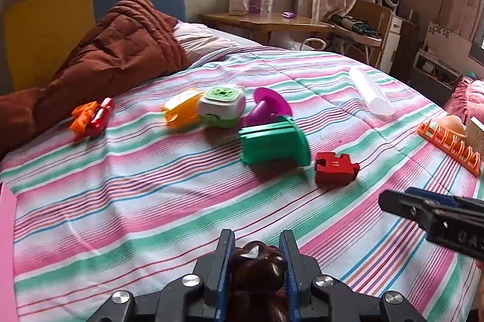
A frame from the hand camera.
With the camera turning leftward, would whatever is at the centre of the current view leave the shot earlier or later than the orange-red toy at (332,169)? Later
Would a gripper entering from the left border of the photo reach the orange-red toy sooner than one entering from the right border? No
